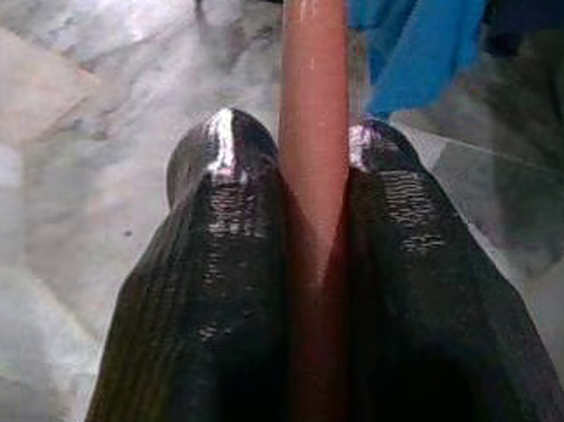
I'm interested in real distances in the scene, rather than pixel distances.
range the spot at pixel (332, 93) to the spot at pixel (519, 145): 119.5 cm
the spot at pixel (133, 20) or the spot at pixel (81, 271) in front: the spot at pixel (81, 271)
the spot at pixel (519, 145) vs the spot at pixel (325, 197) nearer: the spot at pixel (325, 197)
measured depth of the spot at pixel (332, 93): 8.0 cm
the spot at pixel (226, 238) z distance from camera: 6.6 cm
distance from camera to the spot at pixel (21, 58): 116.7 cm
